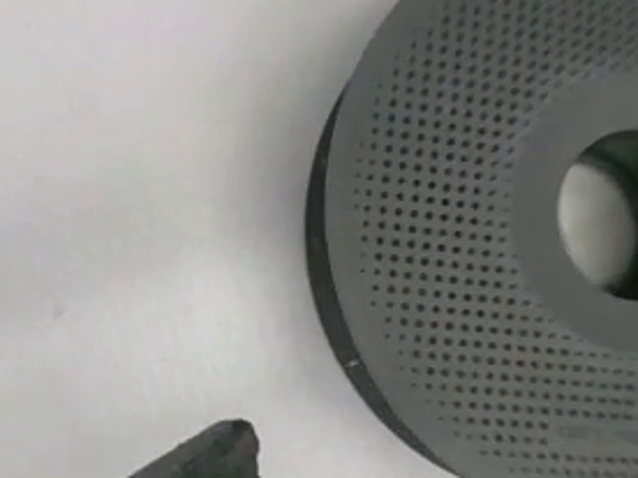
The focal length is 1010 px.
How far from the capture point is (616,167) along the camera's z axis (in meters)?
0.37

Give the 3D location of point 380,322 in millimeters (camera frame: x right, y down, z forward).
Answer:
(18, 26, 299)

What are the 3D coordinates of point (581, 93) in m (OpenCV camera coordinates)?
(0.083, -0.046, 0.315)

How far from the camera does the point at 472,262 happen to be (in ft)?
1.00

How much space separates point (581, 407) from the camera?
301mm

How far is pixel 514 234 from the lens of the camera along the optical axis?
306 mm

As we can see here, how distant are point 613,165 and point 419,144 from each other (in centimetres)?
10.6

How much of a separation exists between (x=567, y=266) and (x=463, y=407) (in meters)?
0.06

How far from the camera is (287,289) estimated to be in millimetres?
364

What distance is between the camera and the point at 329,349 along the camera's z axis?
36.3 centimetres

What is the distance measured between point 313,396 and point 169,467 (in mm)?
241

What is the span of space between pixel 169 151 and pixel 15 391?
0.317 ft

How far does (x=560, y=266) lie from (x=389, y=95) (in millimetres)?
75

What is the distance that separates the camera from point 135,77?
0.37 metres

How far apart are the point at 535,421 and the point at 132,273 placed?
14.9 cm

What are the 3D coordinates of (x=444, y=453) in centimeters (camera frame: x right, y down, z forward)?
(3.7, 6.6, 29.6)

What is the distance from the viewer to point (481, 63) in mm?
313

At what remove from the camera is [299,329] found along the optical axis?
0.36m
